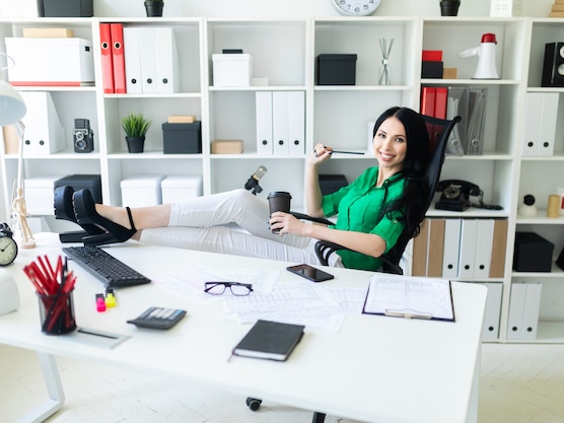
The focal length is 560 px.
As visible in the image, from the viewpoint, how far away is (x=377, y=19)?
3.22 metres

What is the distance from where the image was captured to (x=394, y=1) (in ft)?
11.2

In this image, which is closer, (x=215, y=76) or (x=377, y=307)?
(x=377, y=307)

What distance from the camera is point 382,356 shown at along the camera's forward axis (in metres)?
1.34

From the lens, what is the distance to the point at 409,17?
317 centimetres

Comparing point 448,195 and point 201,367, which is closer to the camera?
point 201,367

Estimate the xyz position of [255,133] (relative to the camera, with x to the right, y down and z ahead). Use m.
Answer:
(-0.17, -0.50, 3.63)

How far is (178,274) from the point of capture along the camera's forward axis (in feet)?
6.22

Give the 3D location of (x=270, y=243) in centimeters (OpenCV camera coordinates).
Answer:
(-5, 15, 255)

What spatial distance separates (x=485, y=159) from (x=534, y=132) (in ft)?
1.14

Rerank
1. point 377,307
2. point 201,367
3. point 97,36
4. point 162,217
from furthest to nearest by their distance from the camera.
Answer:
point 97,36 → point 162,217 → point 377,307 → point 201,367

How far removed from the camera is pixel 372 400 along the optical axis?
3.79ft

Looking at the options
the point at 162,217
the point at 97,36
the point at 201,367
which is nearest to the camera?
the point at 201,367

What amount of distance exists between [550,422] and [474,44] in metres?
2.16

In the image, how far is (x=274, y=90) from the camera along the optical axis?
129 inches

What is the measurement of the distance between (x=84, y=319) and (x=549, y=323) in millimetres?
3238

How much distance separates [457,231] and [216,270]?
6.26 feet

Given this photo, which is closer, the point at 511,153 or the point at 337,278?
the point at 337,278

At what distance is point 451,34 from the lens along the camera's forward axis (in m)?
3.46

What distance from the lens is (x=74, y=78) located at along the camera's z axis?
3252mm

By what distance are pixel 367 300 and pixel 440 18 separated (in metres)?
2.11

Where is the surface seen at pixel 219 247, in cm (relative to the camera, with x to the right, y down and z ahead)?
(-27, 15, 245)

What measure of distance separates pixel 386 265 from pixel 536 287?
5.14 ft
